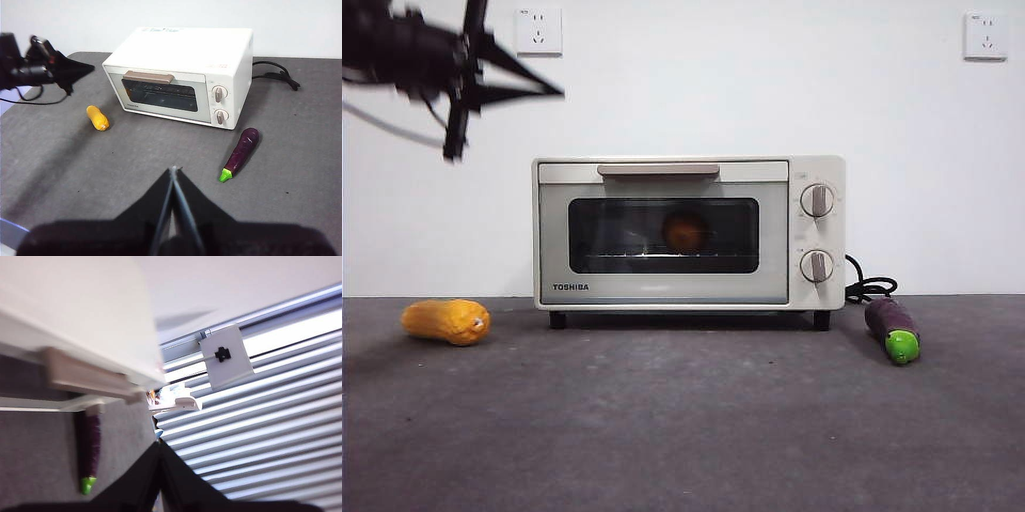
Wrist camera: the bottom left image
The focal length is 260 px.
Input: Vertical misalignment, gripper frame, to the beige handle at (82, 375): how much and which way (meters)?
Output: up by 0.012
Input: Compute the lateral displacement of the beige handle at (82, 375) from the center of the fingertips. Measure in meters.
Output: left by 0.063
Input: Identify whether the eggplant at (90, 449) is left or right of the gripper in the image.
Output: left
Input: Give the along-axis distance from the fingertip plane to the eggplant at (90, 449). Measure in meters.
Output: 0.310
Input: Along the gripper's forward direction, how far do the fingertips have left to the beige handle at (82, 375) (meters)?
Output: 0.102
